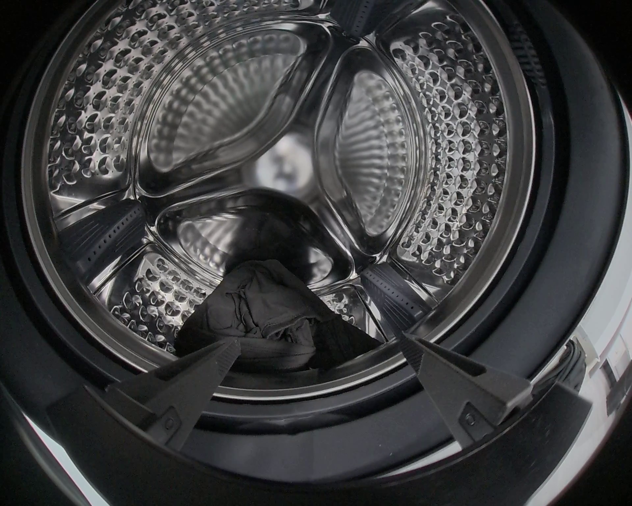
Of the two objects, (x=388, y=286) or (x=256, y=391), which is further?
(x=388, y=286)

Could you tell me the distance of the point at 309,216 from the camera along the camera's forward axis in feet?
0.875

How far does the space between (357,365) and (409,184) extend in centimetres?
32.0

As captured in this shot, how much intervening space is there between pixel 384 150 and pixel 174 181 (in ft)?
1.143

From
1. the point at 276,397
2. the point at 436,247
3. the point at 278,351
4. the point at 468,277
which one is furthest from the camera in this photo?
the point at 436,247

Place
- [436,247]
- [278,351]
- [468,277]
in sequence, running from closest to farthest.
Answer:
[468,277], [278,351], [436,247]

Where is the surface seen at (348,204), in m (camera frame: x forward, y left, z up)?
(0.271, -0.053, 0.080)

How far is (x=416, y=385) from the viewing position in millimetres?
99

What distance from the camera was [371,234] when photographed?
323 mm

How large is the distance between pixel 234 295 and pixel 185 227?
0.469 feet

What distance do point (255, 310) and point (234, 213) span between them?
0.148 metres

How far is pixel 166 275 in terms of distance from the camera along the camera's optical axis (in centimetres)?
22.1

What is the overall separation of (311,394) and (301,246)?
0.227 m

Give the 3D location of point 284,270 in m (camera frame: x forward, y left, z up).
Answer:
(0.292, 0.053, -0.031)

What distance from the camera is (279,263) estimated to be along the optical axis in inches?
11.83

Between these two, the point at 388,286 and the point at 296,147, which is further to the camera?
the point at 388,286

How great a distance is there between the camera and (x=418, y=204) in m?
0.296

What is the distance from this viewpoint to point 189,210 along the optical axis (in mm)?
231

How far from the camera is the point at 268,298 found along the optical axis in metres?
0.243

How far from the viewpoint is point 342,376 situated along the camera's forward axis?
0.126m

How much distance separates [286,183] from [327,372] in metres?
0.236

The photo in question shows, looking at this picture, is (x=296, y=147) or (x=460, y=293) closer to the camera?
(x=460, y=293)

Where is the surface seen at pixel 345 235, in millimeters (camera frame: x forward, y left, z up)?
(304, -53, 32)
